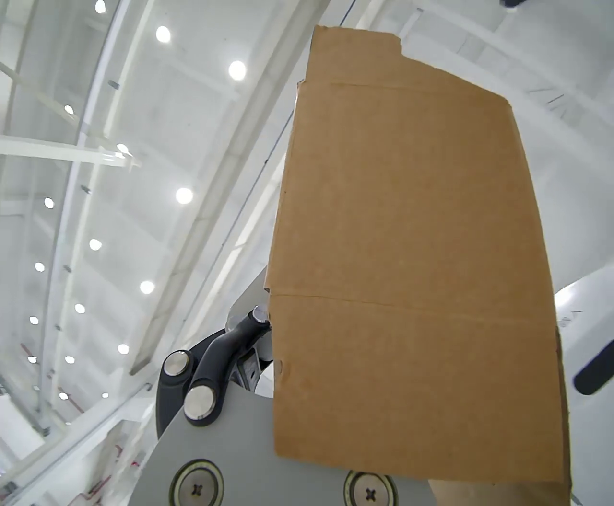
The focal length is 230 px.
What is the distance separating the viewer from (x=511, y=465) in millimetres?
44

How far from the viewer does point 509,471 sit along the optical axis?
4.4cm
